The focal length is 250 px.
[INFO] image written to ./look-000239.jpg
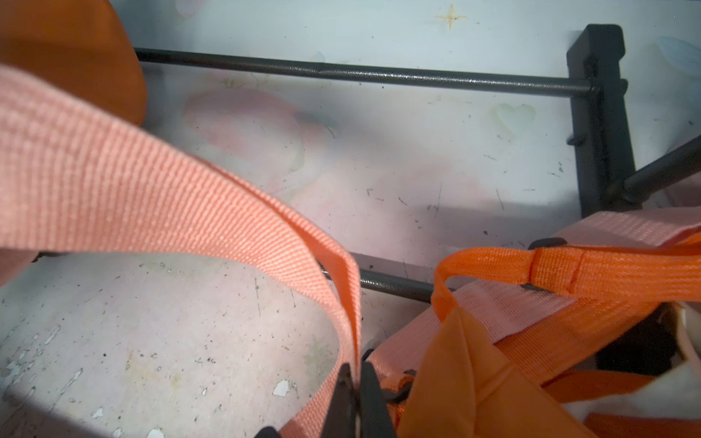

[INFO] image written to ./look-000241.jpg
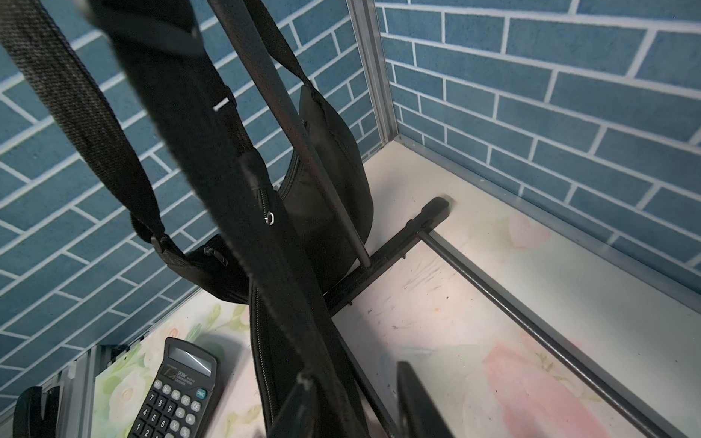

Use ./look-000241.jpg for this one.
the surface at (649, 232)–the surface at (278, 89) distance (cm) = 41
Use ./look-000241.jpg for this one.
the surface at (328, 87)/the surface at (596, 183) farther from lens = surface at (328, 87)
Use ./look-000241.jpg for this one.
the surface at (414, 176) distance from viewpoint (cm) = 47
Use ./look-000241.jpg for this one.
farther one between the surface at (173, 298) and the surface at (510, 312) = surface at (173, 298)
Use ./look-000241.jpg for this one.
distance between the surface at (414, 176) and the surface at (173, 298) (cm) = 54
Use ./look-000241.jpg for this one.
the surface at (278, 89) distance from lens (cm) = 18
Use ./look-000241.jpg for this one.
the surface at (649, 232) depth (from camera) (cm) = 28
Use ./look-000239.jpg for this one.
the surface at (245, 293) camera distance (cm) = 21
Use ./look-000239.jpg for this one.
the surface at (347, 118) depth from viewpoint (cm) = 26
